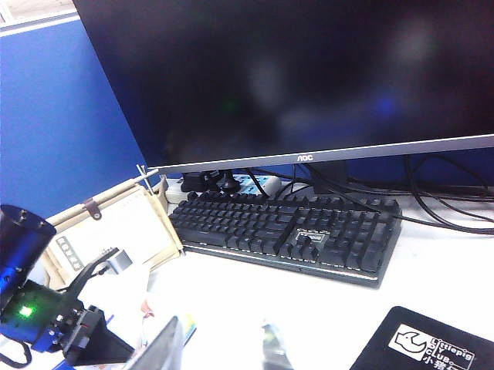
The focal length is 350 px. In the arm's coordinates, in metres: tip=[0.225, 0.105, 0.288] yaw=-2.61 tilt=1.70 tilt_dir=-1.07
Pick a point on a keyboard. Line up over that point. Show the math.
Keyboard: pixel (297, 235)
Going straight down, the gripper lands: below the image
Error right in the image: about 0.009 m
Error up in the image: about 0.379 m
Image right, in the arm's axes = (cos(yaw), sin(yaw)) = (cos(-2.61), sin(-2.61)) = (-0.862, -0.507)
Image up, in the arm's axes = (-sin(yaw), cos(yaw)) = (0.507, -0.862)
Move = error right * image right + error up * image up = 0.009 * (-0.862, -0.507) + 0.379 * (0.507, -0.862) = (0.184, -0.331) m
Goal = tip + move = (0.225, 0.105) + (0.184, -0.331) = (0.409, -0.226) m
Length of the move = sqrt(0.184^2 + (-0.331)^2) = 0.379 m
Lined up already (within 0.02 m)? 0.379 >= 0.02, so no
